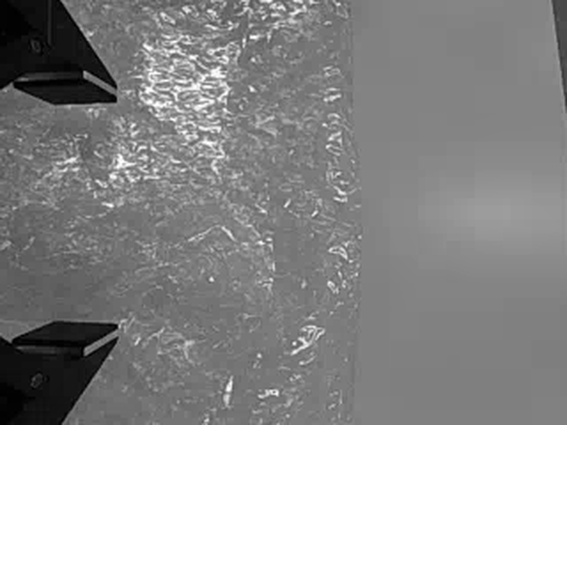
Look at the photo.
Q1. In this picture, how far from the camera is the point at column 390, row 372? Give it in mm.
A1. 227 mm

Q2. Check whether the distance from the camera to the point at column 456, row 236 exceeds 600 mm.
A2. no

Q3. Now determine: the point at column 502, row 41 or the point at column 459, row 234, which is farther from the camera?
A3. the point at column 502, row 41

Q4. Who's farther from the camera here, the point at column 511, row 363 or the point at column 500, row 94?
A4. the point at column 500, row 94

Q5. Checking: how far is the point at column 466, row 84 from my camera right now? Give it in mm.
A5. 304 mm

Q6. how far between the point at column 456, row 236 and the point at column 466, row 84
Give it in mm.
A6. 128 mm

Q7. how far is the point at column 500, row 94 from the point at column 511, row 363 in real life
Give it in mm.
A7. 214 mm

